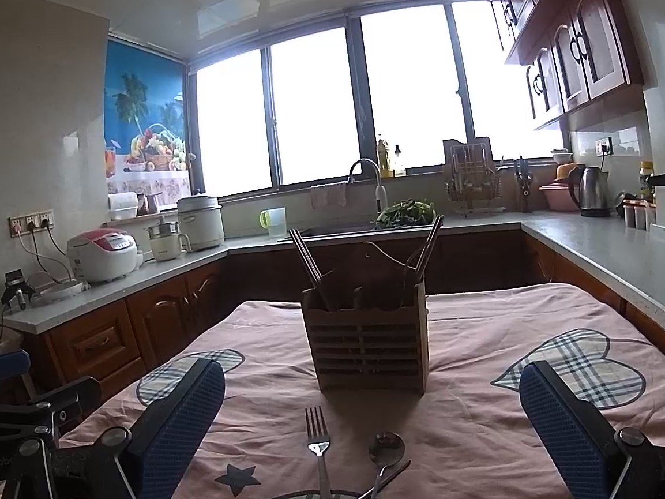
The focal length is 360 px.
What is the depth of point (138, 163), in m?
1.873
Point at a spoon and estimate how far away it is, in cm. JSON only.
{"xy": [387, 447], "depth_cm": 30.2}
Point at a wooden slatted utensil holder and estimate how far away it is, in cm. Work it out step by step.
Location: (369, 345)
Edges: (309, 346), (427, 337)
Apparent size = sqrt((427 - 309)**2 + (346 - 337)**2) = 118 px
Actual size ~ 14.9 cm
Depth = focal length * actual size / apparent size = 360 * 14.9 / 118 = 45.5 cm
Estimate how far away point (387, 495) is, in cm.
25.8
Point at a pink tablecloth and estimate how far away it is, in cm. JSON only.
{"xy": [478, 497], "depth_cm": 23.5}
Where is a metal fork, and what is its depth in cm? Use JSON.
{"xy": [320, 462], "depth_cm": 30.8}
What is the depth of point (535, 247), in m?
1.214
